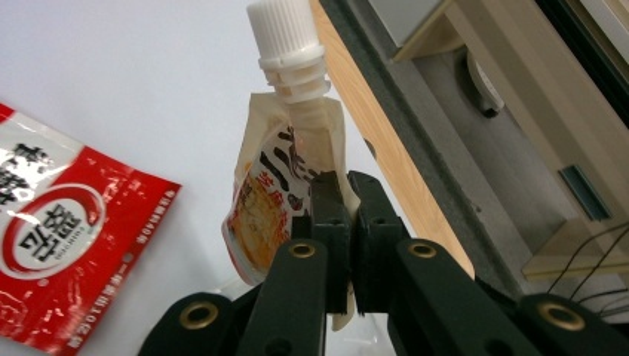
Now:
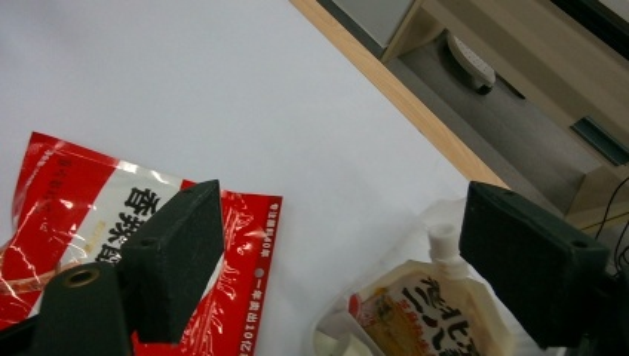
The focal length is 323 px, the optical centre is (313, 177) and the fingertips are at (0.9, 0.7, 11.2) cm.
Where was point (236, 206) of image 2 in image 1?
[129, 183]
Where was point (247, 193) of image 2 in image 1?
[146, 173]
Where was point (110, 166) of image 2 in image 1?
[0, 116]
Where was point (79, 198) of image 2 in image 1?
out of view
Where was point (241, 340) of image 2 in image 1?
[81, 322]
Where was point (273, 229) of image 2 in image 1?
[160, 216]
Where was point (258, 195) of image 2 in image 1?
[158, 177]
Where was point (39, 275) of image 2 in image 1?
out of view
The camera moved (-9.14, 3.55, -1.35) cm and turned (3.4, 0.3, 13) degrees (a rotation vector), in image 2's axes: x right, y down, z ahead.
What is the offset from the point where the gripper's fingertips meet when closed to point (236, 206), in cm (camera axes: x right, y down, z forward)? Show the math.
In image 1: (129, 183)
Lens distortion: small
Without the rotation = (129, 183) rotated by (-3.4, -0.3, -13) degrees = (134, 244)
Parallax in x = 134 - 236 = -102 px
Pixels from centre = 134 - 313 = -179 px
Depth = (focal length * move right - pixels from centre * move ahead) / parallax = (323 * (-9.14) - (-179) * (-1.35)) / (-102) = (-2952.22 - 241.65) / (-102) = -3193.87 / (-102) = 31.3 cm
Right of the camera = (x - centre x) * depth / focal length = (236 - 313) * 31.3 / 323 = -7.5 cm
Down from the camera = (y - centre y) * depth / focal length = (206 - 177) * 31.3 / 323 = 2.8 cm
Offset = (right, down, depth) - fingertips = (-7.5, 2.8, 31.3) - (0.9, 0.7, 11.2) = (-8.4, 2.1, 20.1) cm
Is that point where the fingertips would close? no
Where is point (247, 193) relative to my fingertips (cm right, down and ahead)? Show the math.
In image 1: (146, 173)
Lens distortion: small
Without the rotation = (146, 173) rotated by (-3.4, -0.3, -13) degrees = (149, 230)
Parallax in x = 149 - 247 = -98 px
Pixels from centre = 149 - 313 = -164 px
Depth = (focal length * move right - pixels from centre * move ahead) / parallax = (323 * (-9.14) - (-164) * (-1.35)) / (-98) = (-2952.22 - 221.4) / (-98) = -3173.62 / (-98) = 32.4 cm
Right of the camera = (x - centre x) * depth / focal length = (247 - 313) * 32.4 / 323 = -6.6 cm
Down from the camera = (y - centre y) * depth / focal length = (193 - 177) * 32.4 / 323 = 1.6 cm
Offset = (right, down, depth) - fingertips = (-6.6, 1.6, 32.4) - (0.9, 0.7, 11.2) = (-7.5, 0.9, 21.2) cm
Is that point where the fingertips would close? no
